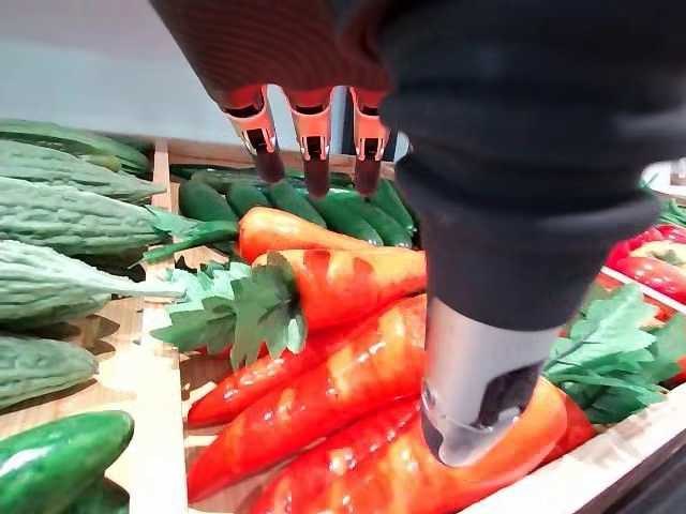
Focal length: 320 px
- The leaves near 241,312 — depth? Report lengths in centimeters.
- 14.9 centimeters
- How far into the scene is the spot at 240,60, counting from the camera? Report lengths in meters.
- 0.081 meters
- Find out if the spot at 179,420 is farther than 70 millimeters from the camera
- yep
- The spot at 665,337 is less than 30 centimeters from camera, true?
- yep
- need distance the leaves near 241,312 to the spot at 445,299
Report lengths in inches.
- 4.4 inches
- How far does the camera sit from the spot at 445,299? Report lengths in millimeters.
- 63 millimeters
